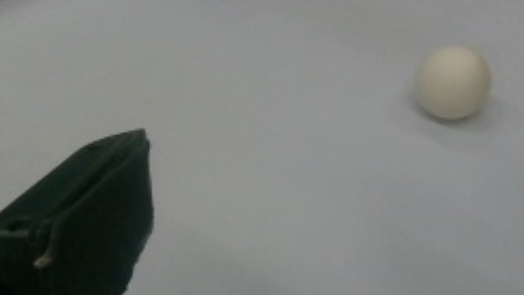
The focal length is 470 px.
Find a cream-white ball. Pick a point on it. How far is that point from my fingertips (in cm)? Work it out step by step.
Where the fingertips would meet: at (337, 157), depth ≈ 11.2 cm
Cream-white ball: at (454, 71), depth ≈ 24.2 cm
Ahead = object depth − fingertip depth = 24.2 − 11.2 = 13.0 cm
Right of the fingertips ≈ 7.1 cm
Down from the fingertips ≈ -3.7 cm
Total distance = √(ahead² + right² + down²) = √(13.0² + 7.1² + (-3.7)²) = 15.3 cm
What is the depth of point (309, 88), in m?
0.29
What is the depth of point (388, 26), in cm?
35.1
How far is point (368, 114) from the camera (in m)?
0.27
